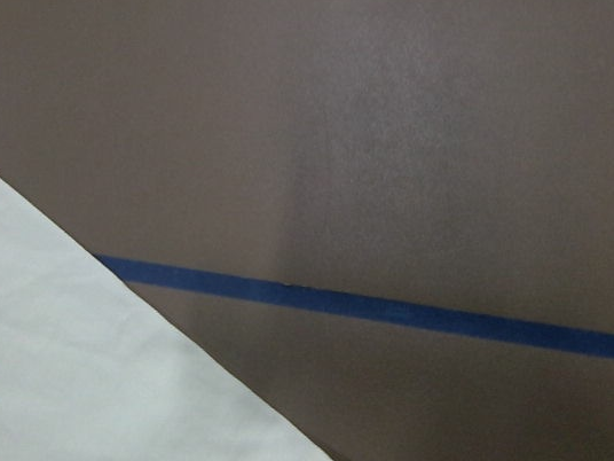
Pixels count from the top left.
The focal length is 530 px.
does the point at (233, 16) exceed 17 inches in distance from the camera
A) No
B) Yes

A) No

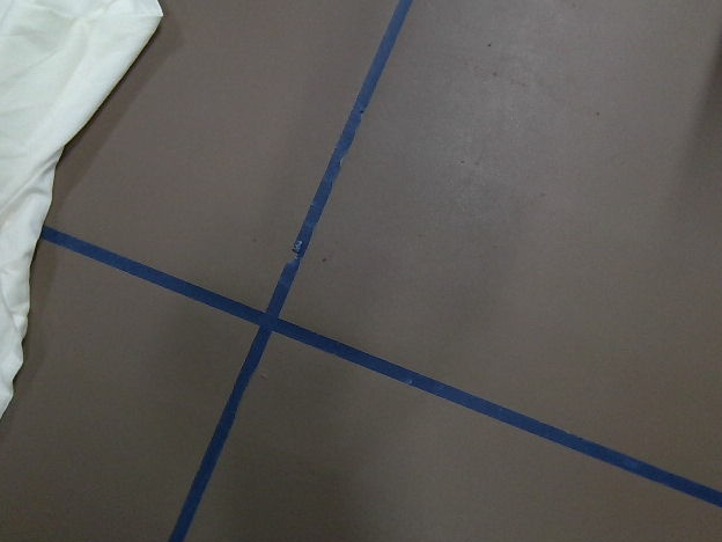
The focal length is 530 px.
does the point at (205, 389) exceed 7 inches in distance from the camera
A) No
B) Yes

B) Yes

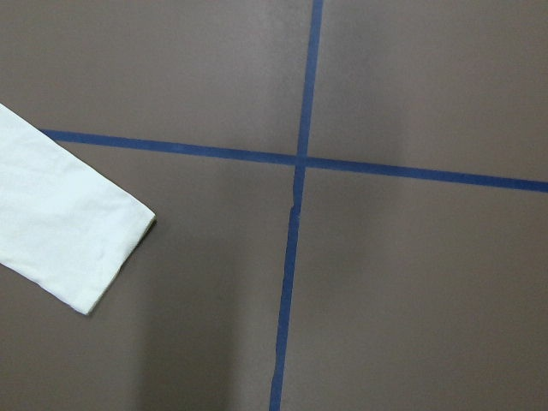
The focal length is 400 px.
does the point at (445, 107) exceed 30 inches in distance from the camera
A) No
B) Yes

A) No

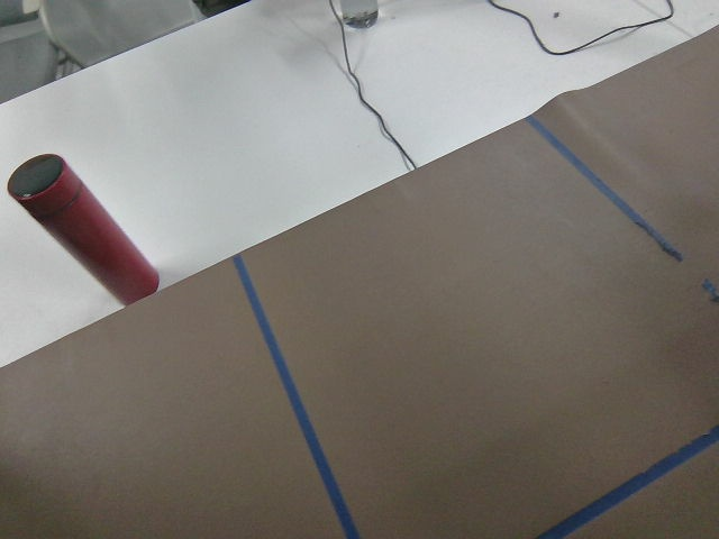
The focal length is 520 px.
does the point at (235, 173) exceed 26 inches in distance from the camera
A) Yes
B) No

A) Yes

